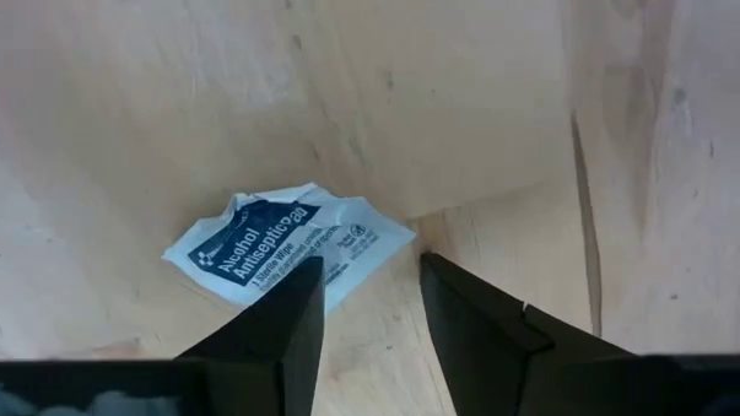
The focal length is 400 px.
- fingertips—the small crinkled foil-paper packet at (282, 246) distance (cm)?
- Around 3.4 cm
